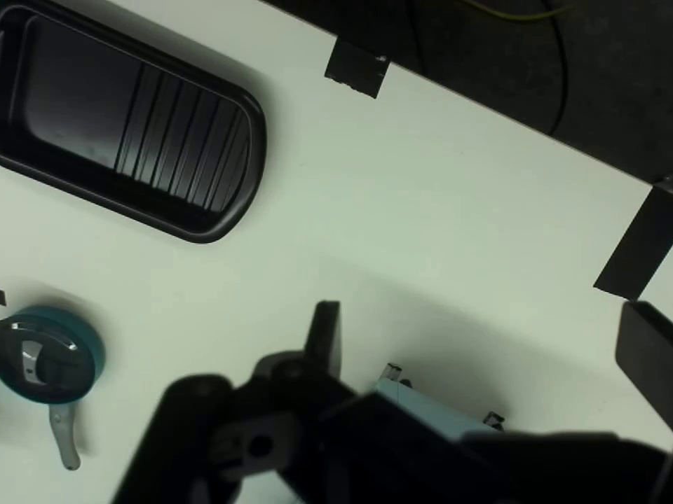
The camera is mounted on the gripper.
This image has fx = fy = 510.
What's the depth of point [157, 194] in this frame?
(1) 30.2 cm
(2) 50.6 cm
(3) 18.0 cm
2
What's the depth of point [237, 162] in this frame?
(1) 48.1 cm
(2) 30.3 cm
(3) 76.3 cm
1
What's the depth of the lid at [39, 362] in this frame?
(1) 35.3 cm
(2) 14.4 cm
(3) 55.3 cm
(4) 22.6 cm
3
